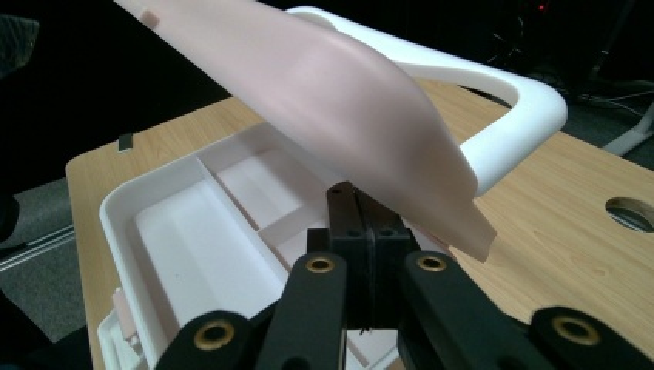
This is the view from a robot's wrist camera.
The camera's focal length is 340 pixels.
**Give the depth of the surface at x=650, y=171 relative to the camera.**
0.40 m.

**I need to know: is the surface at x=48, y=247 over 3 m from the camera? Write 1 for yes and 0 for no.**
0

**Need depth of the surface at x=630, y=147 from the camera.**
1.33 m.

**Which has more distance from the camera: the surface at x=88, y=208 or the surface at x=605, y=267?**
The surface at x=88, y=208.

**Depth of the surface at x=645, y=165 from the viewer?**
1.29 m.

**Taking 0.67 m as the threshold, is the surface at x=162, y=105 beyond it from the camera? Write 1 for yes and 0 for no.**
1

